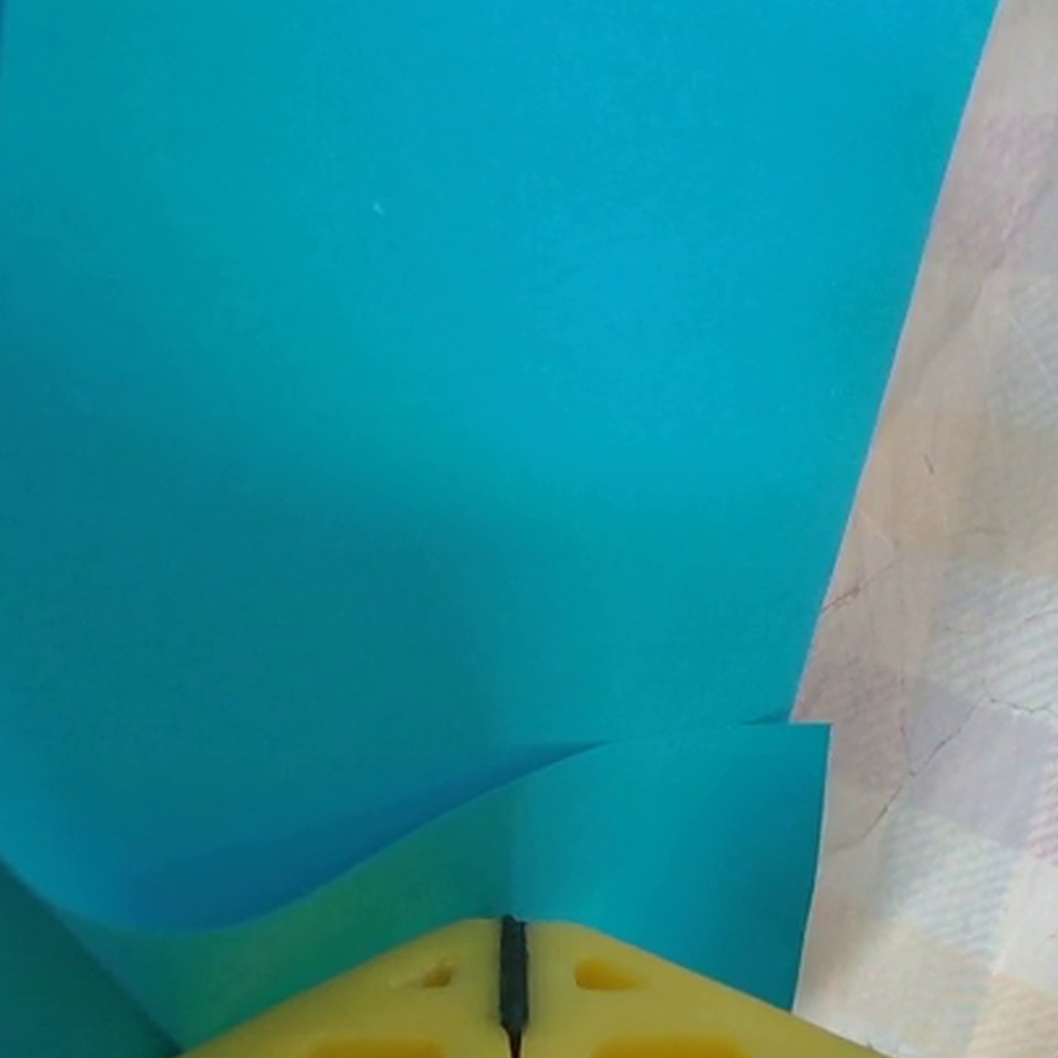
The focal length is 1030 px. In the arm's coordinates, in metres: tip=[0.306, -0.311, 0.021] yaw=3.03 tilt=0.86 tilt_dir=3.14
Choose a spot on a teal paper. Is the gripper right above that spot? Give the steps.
Teal paper: pixel (420, 326)
Spot straight below the gripper: (486, 964)
Error right in the image ≈ -0.007 m
Error up in the image ≈ 0.059 m
Image right, in the arm's axes = (cos(yaw), sin(yaw)) = (cos(3.03), sin(3.03)) = (-0.994, 0.111)
Image up, in the arm's axes = (-sin(yaw), cos(yaw)) = (-0.111, -0.994)
Move = error right × image right + error up × image up = -0.007 × (-0.994, 0.111) + 0.059 × (-0.111, -0.994) = (0.000, -0.059) m
Goal = tip + move = (0.306, -0.311) + (0.000, -0.059) = (0.306, -0.370) m
Distance to move = √(0.000² + (-0.059)²) = 0.059 m
Lined up (within 0.02 m)? 0.059 ≥ 0.02, so no
